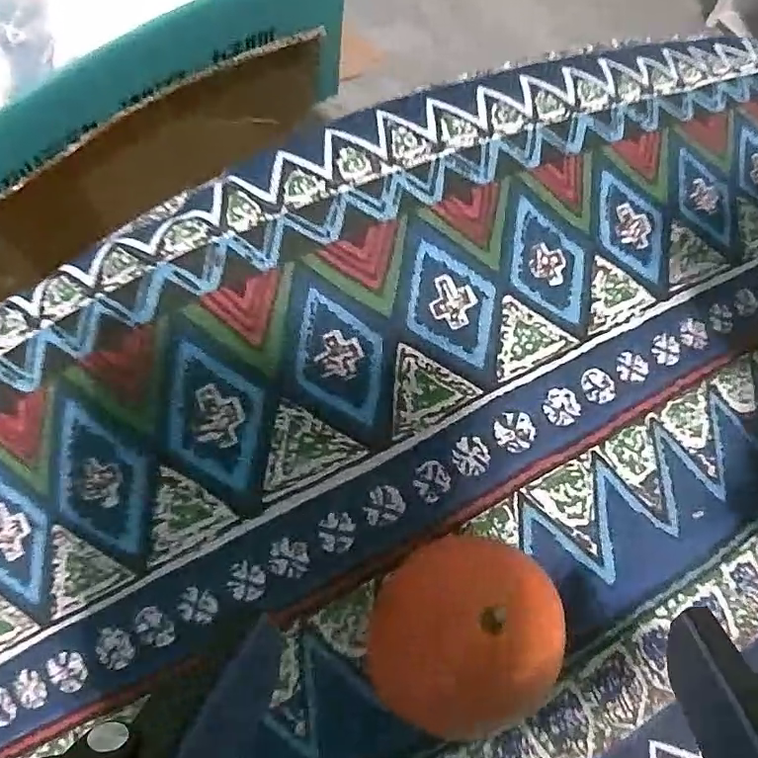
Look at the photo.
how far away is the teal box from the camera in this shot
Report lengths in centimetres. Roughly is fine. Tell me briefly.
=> Depth: 20 centimeters.
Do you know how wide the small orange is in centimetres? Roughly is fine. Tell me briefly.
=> About 4 centimeters.
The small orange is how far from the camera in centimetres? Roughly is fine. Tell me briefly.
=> 12 centimeters.
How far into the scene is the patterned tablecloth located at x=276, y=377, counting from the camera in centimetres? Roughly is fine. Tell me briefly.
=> The patterned tablecloth sits about 15 centimeters away.
